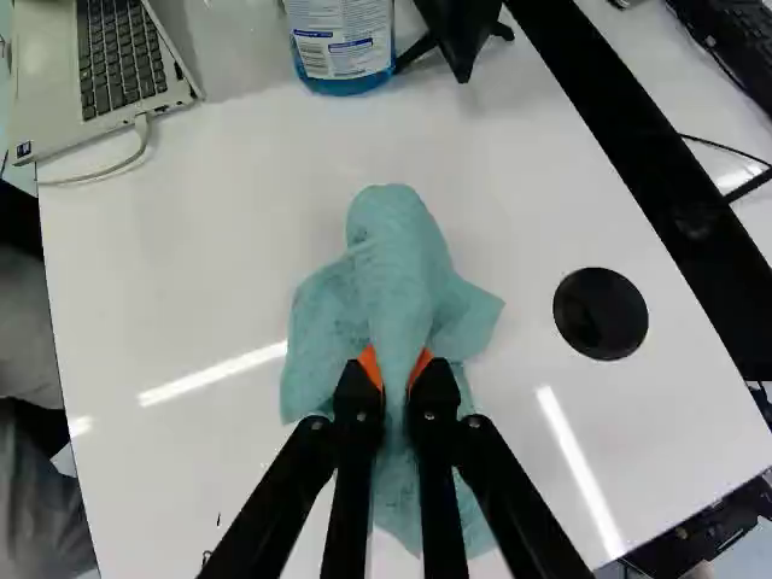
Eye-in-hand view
Ignore everything else; how wide is the round black disc at 601,314 (m)? Just the number.
0.09
How much distance separates the camera from the open laptop at 115,60 (m)? Just the number.
0.32
